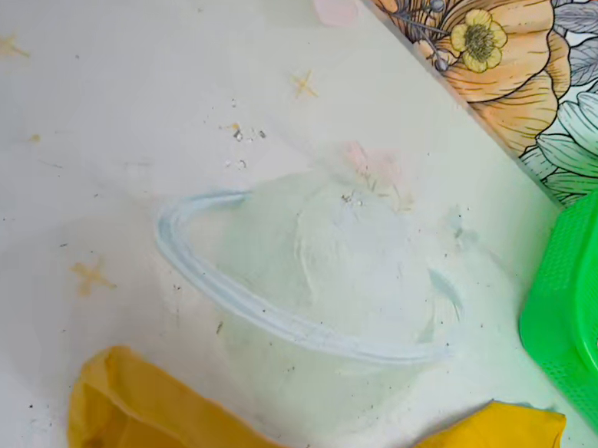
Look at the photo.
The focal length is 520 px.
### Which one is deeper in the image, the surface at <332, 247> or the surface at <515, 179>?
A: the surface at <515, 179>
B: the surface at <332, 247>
A

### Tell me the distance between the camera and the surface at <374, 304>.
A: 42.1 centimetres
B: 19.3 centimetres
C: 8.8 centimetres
A

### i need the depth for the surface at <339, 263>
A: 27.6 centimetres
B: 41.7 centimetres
B

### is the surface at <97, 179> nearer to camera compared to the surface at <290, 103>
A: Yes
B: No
A

